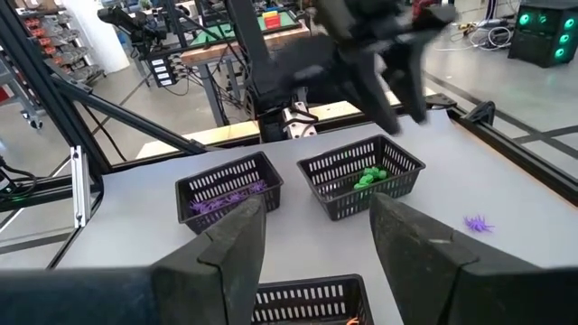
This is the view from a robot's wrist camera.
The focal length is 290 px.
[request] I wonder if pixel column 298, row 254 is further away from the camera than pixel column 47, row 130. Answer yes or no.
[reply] No
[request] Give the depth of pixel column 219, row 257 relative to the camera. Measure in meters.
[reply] 0.061 m
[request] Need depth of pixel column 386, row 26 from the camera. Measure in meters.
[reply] 0.253 m
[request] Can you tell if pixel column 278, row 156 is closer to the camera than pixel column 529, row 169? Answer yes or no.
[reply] No
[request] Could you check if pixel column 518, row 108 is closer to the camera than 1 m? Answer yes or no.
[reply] No
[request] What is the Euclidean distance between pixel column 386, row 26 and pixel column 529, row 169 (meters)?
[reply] 0.345 m
